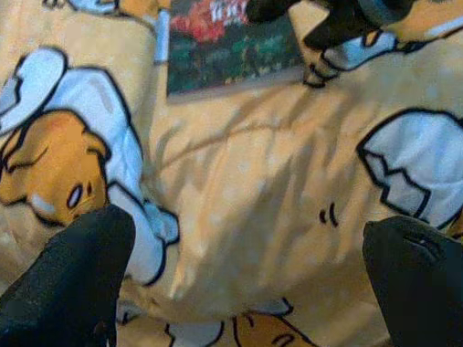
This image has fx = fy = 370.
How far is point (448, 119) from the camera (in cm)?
32.7
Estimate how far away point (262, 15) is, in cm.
32.2
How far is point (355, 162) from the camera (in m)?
0.337
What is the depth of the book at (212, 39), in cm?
41.5
